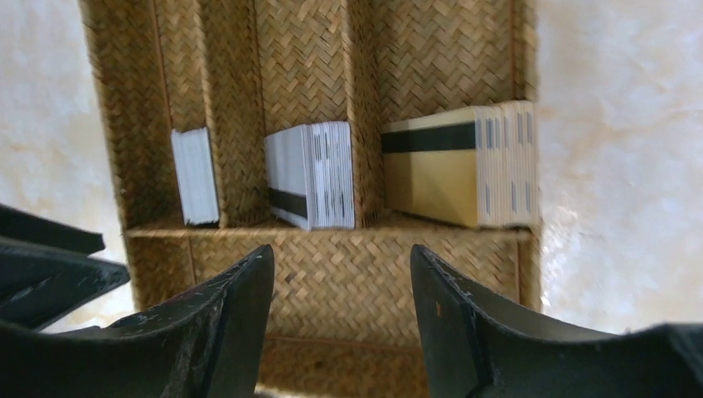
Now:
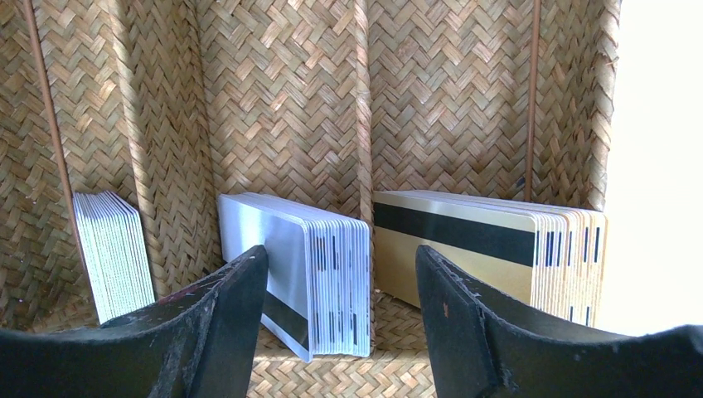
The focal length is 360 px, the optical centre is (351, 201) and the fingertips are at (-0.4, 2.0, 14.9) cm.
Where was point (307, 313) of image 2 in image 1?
[308, 192]
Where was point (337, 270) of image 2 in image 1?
[329, 159]
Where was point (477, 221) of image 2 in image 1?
[438, 126]
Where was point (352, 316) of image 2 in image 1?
[340, 193]
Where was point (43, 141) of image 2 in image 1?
[159, 103]
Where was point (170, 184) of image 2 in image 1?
[230, 116]
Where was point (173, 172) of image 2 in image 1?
[232, 109]
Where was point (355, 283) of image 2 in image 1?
[341, 168]
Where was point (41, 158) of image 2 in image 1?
[157, 114]
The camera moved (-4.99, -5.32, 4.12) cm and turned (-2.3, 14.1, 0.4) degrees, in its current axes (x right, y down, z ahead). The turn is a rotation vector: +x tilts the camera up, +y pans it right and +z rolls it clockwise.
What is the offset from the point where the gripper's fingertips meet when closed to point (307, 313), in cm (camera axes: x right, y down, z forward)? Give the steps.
Match in image 1: (308, 192)
Lens distortion: small
Without the rotation = (308, 192) rotated by (2.3, -14.1, -0.4) degrees = (213, 177)
Shift in y = 177 - 313 = -136 px
Pixels from centre = 177 - 201 = -24 px
Depth = (focal length × move down - pixels from centre × move ahead) / shift = (360 × (-5.32) - (-24) × 4.12) / (-136) = (-1915.2 - (-98.88)) / (-136) = -1816.32 / (-136) = 13.4 cm
Right of the camera = (x - centre x) × depth / focal length = (307 - 351) × 13.4 / 360 = -1.6 cm
Down from the camera = (y - centre y) × depth / focal length = (313 - 201) × 13.4 / 360 = 4.2 cm
Offset = (right, down, depth) - fingertips = (-1.6, 4.2, 13.4) - (-0.4, 2.0, 14.9) = (-1.2, 2.2, -1.5) cm
Between the fingers? maybe
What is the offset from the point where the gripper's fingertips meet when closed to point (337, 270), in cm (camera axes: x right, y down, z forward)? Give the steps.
Match in image 1: (329, 159)
Lens distortion: small
Without the rotation = (329, 159) rotated by (2.3, -14.1, -0.4) degrees = (236, 142)
Shift in y = 142 - 270 = -128 px
Pixels from centre = 142 - 201 = -59 px
Depth = (focal length × move down - pixels from centre × move ahead) / shift = (360 × (-5.32) - (-59) × 4.12) / (-128) = (-1915.2 - (-243.08)) / (-128) = -1672.12 / (-128) = 13.1 cm
Right of the camera = (x - centre x) × depth / focal length = (337 - 351) × 13.1 / 360 = -0.5 cm
Down from the camera = (y - centre y) × depth / focal length = (270 - 201) × 13.1 / 360 = 2.5 cm
Offset = (right, down, depth) - fingertips = (-0.5, 2.5, 13.1) - (-0.4, 2.0, 14.9) = (-0.1, 0.5, -1.8) cm
Between the fingers? maybe
